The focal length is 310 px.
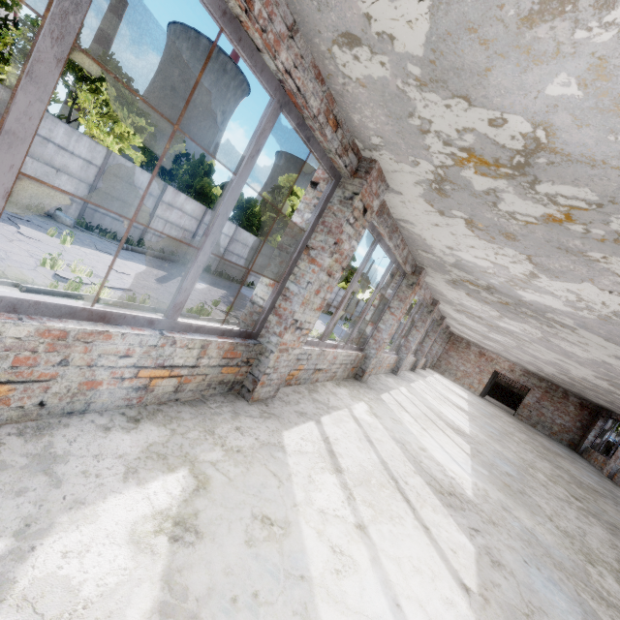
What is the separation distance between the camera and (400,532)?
2.89 meters

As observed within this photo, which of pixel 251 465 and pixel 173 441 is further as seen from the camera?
pixel 251 465

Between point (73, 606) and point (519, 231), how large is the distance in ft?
14.4

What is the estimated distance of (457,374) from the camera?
23.3m

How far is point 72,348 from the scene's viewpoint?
2.01 metres

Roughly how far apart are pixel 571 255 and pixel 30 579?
4.75m

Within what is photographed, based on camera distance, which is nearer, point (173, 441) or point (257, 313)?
point (173, 441)

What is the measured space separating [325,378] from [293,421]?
7.60 ft

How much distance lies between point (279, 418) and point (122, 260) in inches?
458

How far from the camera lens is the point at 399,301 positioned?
24.9ft

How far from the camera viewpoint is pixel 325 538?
2359 mm

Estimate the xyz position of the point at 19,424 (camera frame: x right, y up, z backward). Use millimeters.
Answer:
(-1835, -726, -1961)

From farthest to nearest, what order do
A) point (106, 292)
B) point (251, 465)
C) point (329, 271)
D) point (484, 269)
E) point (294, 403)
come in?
point (106, 292) → point (484, 269) → point (294, 403) → point (329, 271) → point (251, 465)

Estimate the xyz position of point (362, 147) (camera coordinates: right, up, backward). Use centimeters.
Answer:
(58, 177, -339)

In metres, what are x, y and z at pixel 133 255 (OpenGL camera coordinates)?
(-8.12, 2.51, -14.24)

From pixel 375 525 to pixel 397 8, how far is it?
3.77m

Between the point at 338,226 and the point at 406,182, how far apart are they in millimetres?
970

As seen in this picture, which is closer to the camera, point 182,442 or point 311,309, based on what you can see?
point 182,442

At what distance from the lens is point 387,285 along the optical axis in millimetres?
7801

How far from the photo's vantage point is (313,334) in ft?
58.3

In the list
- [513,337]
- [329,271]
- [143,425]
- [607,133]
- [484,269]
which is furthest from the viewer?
[513,337]

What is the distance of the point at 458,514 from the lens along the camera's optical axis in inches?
149

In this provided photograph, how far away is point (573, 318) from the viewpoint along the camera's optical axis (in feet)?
17.4
